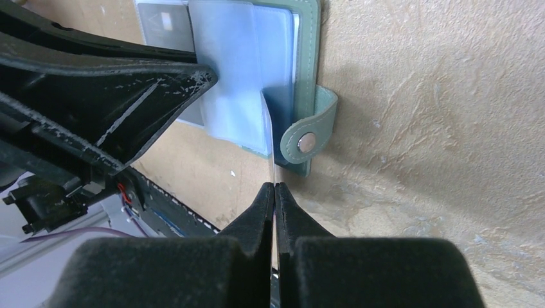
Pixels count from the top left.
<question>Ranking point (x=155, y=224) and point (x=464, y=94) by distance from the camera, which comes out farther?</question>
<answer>point (x=155, y=224)</answer>
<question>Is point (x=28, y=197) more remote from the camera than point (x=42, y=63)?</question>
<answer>yes</answer>
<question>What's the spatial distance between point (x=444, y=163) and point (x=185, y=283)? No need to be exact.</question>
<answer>124 millimetres</answer>
